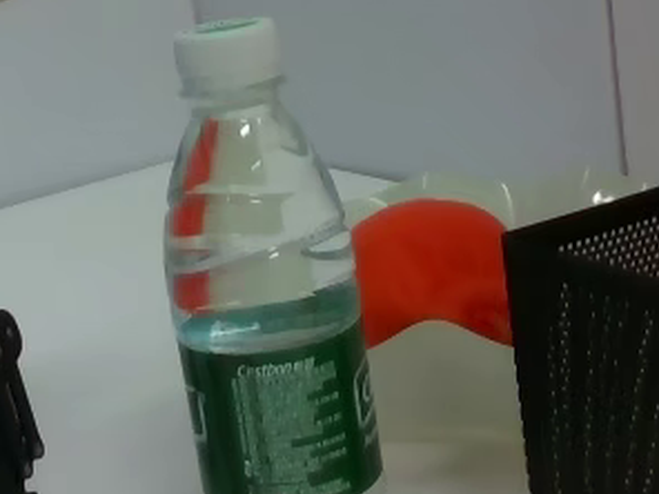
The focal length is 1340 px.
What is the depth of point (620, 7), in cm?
69.6
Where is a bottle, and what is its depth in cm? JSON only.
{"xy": [263, 297], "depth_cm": 40.4}
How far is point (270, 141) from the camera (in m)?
0.408
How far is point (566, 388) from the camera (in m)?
0.377
